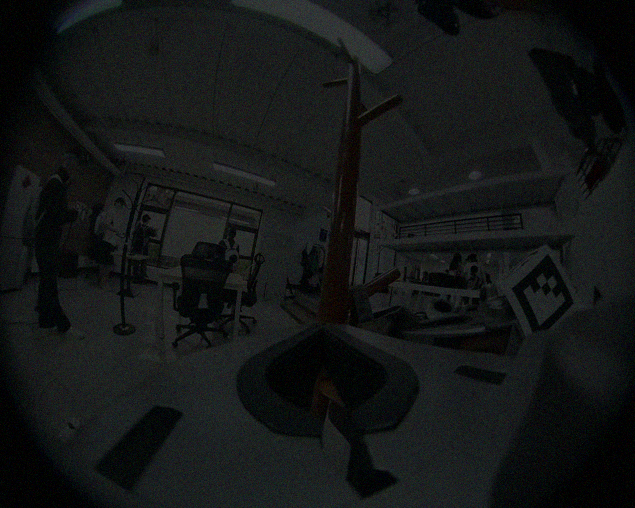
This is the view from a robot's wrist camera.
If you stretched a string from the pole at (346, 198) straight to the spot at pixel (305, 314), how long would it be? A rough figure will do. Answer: 3.0 metres
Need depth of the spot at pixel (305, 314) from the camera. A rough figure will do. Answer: 2.9 metres
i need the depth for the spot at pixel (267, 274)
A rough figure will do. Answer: 3.8 metres
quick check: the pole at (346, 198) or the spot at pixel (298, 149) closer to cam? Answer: the pole at (346, 198)
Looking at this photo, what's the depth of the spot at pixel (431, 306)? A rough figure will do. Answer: 1.2 metres
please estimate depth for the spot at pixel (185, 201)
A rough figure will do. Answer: 3.1 metres
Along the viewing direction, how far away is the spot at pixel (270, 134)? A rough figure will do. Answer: 1.8 metres
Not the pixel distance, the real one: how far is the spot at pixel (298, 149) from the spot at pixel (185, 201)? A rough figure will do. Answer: 3.4 metres
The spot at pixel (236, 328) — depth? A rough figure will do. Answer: 1.5 metres
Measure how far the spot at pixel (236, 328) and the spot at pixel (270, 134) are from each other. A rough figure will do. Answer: 2.7 metres
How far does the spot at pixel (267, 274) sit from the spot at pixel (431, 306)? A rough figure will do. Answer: 3.5 metres
